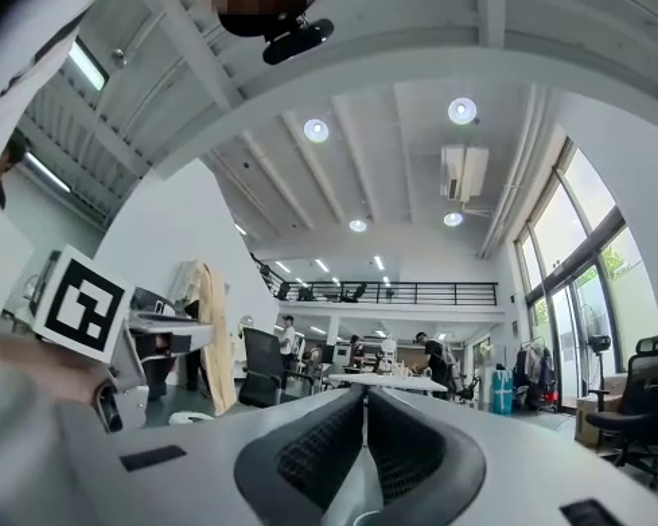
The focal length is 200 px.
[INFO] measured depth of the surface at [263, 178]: 608.2 centimetres
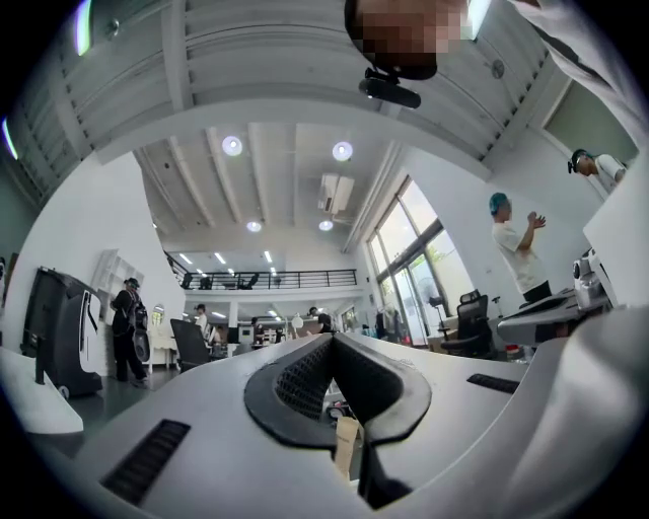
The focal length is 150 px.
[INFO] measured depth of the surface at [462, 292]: 232.1 centimetres
